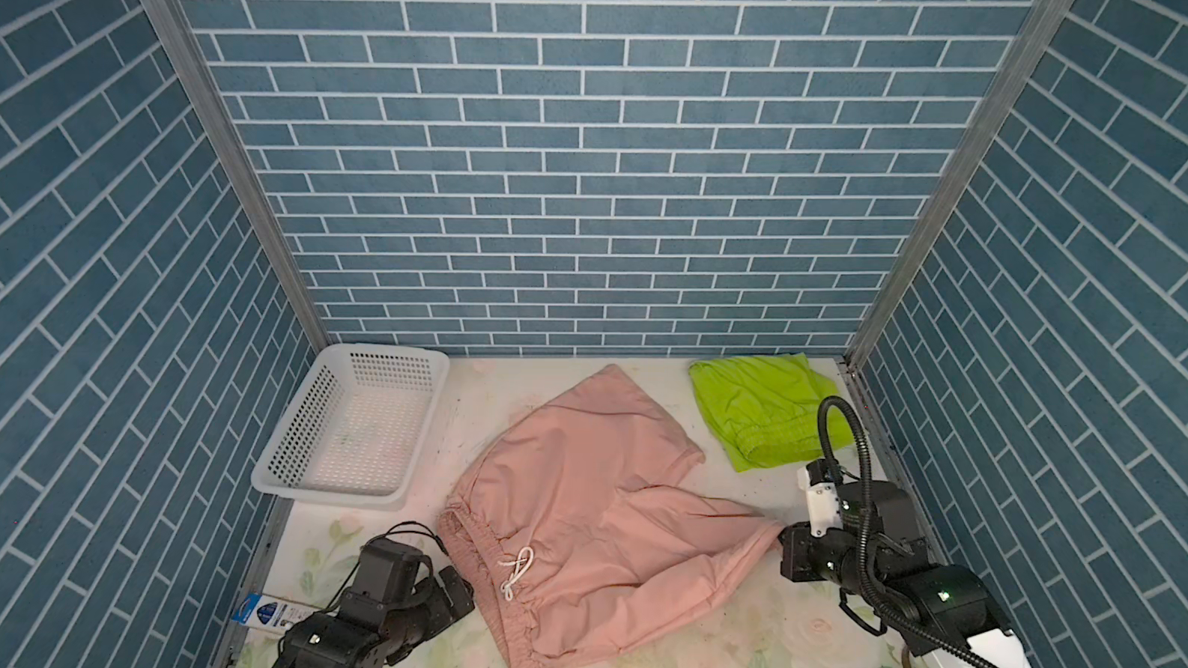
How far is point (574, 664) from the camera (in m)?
0.803
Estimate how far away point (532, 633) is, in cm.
83.2
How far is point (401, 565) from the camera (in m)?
0.605
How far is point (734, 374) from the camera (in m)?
1.155
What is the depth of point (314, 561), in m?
0.942
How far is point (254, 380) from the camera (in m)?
0.993
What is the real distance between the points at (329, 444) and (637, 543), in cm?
63.3
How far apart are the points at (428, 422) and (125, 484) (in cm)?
43.8
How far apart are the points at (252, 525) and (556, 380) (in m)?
0.644
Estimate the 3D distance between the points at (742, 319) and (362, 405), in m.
0.840
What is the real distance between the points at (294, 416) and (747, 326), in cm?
94.8
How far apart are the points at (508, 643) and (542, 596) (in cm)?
8.7
